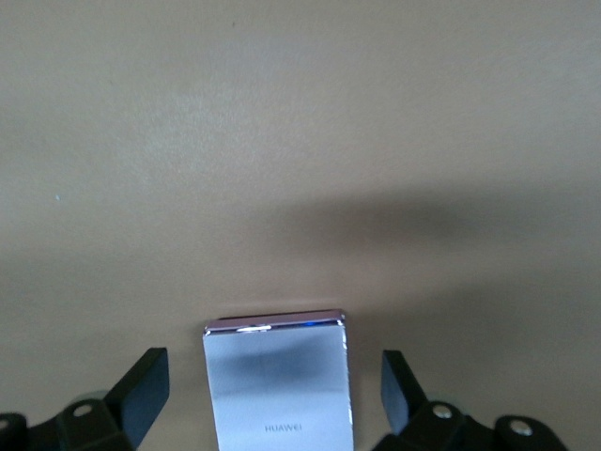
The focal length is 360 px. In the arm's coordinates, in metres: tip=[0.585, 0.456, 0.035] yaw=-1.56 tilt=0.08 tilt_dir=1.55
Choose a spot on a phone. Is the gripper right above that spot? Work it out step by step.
Phone: pixel (281, 385)
Going straight down, the gripper lands at: (284, 340)
Gap right in the picture ≈ -0.002 m
Gap up in the picture ≈ -0.026 m
Picture right, in the arm's axes = (cos(yaw), sin(yaw)) = (cos(-1.56), sin(-1.56)) = (0.011, -1.000)
Picture up, in the arm's axes = (-sin(yaw), cos(yaw)) = (1.000, 0.011)
Move = gap right × picture right + gap up × picture up = -0.002 × (0.011, -1.000) + (-0.026) × (1.000, 0.011) = (-0.026, 0.002) m
Goal = tip + move = (0.585, 0.456) + (-0.026, 0.002) = (0.559, 0.458) m
Distance to move = √((-0.026)² + 0.002²) = 0.026 m
Lined up (within 0.02 m)? 0.026 ≥ 0.02, so no
